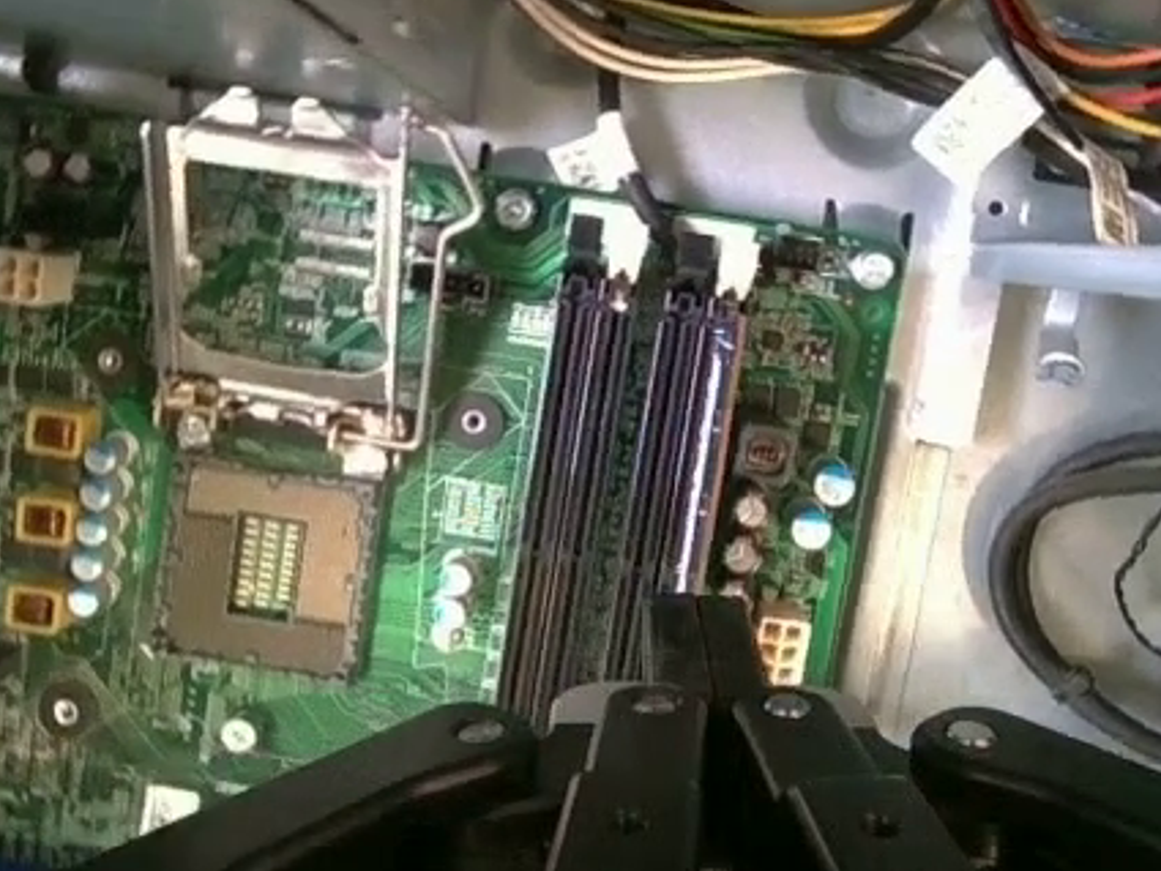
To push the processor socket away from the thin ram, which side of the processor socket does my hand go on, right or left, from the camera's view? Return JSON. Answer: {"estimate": "right"}
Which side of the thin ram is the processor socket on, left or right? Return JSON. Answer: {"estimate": "left"}
